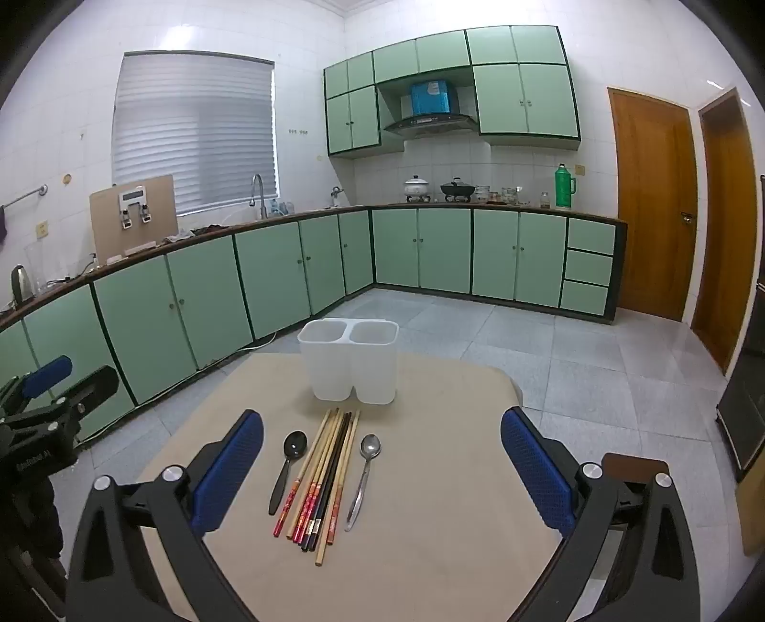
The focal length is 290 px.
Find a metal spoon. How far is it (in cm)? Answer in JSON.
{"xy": [370, 443], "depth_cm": 38.9}
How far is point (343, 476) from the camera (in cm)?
33.9
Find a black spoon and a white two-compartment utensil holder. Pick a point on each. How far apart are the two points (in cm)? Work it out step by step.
Black spoon: at (296, 441), depth ≈ 38.1 cm
White two-compartment utensil holder: at (346, 353), depth ≈ 43.6 cm
Offset in the image plane ≈ 14.1 cm
Depth offset = 43.6 − 38.1 = 5.5 cm
Straight-line distance = √(offset in the image plane² + depth offset²) = √(14.1² + 5.5²) = 15.1 cm
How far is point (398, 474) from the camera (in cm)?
34.1
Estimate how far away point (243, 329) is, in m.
1.675
